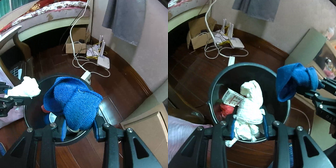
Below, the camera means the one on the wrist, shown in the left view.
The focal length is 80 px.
Camera distance of the white router located at 103,62?
Options: 19.9 centimetres | 43.9 centimetres | 29.5 centimetres | 65.2 centimetres
-> 65.2 centimetres
Determine whether the crumpled white tissue wad located at 26,87 or the blue knitted cloth located at 75,99 is closer to the camera.
Options: the blue knitted cloth | the crumpled white tissue wad
-> the blue knitted cloth
Is it more than 8.8 centimetres from the camera to the round black trash bin located at 29,123?
Options: Yes | No
-> Yes
